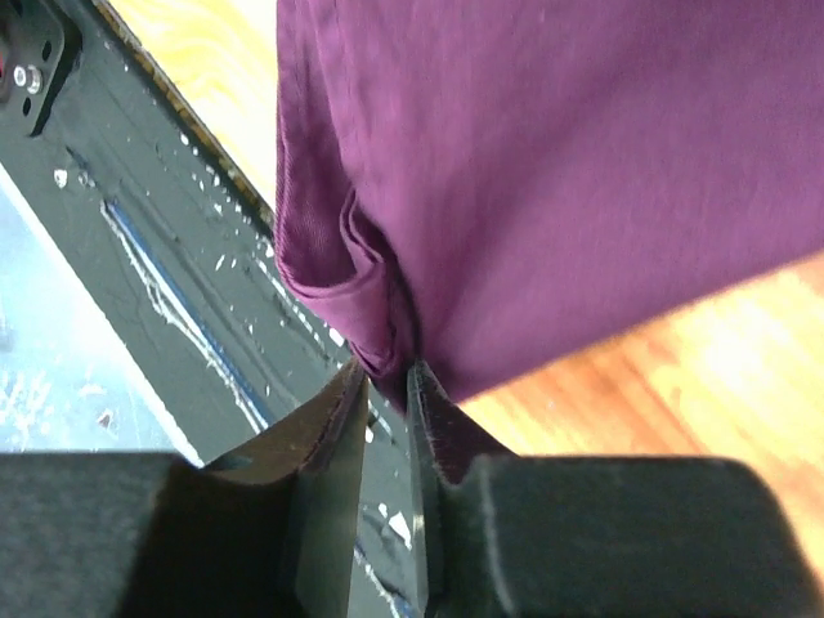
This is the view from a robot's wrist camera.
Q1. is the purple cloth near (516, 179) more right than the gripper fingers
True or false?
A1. true

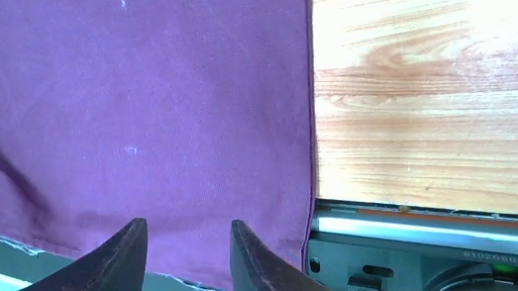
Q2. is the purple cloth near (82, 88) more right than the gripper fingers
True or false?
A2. false

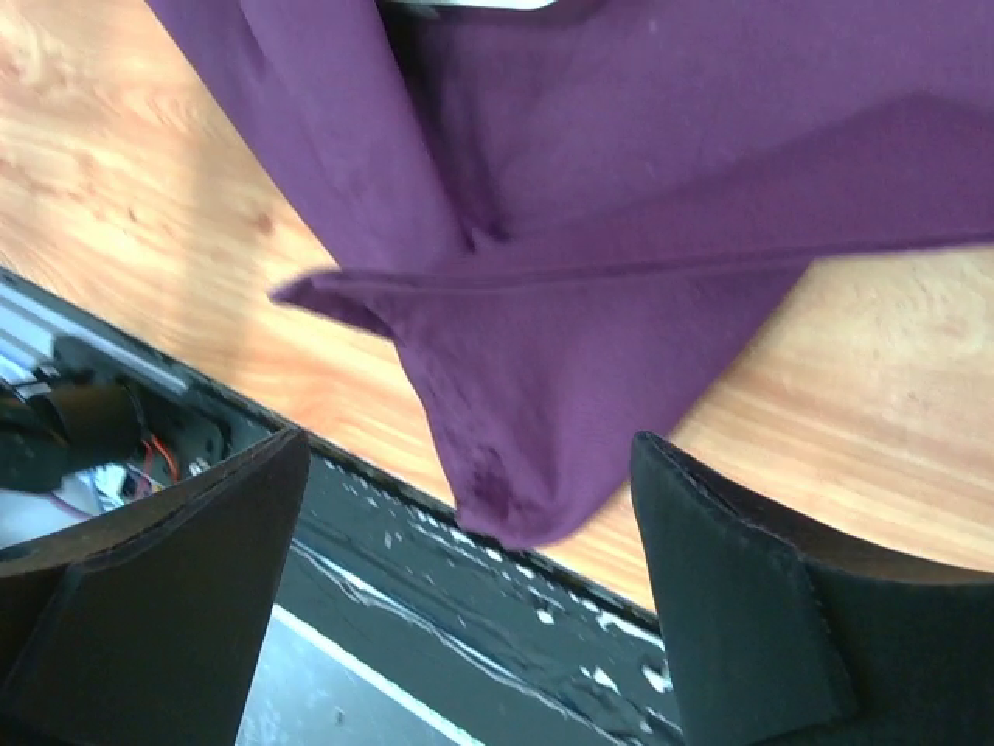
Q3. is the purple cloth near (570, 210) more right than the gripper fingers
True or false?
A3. true

